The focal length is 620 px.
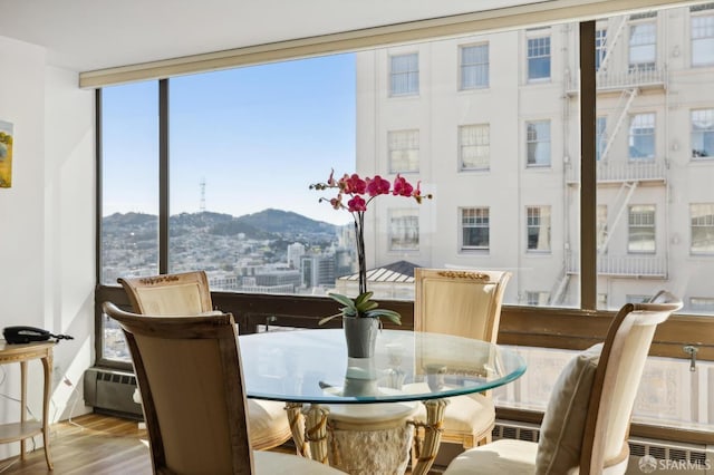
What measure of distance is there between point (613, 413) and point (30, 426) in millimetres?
3280

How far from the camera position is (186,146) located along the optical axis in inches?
177

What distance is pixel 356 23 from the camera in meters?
3.56

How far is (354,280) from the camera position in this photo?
387 centimetres

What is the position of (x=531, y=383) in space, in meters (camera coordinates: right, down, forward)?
(0.95, 0.79, 3.37)

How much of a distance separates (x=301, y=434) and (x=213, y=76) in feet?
9.14

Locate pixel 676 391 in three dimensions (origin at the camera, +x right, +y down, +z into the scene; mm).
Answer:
(1556, 752, 3016)

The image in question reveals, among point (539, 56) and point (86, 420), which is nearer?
point (539, 56)

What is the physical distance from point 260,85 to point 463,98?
1449mm

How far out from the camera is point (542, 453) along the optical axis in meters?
1.69

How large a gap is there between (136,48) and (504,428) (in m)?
3.25

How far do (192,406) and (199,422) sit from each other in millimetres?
48

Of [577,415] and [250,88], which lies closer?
[577,415]

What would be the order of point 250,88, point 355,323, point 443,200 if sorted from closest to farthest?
point 355,323 < point 443,200 < point 250,88

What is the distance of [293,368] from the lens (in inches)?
90.4

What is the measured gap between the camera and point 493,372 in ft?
7.19

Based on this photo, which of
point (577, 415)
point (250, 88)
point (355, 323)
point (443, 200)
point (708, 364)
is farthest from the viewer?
point (250, 88)

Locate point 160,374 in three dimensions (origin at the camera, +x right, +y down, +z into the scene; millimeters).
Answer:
(-540, 375, 1698)

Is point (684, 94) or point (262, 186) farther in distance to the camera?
point (262, 186)

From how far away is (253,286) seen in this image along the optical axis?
419 centimetres

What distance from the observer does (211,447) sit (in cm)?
168

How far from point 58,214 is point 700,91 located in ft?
13.5

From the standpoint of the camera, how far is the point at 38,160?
13.0 ft
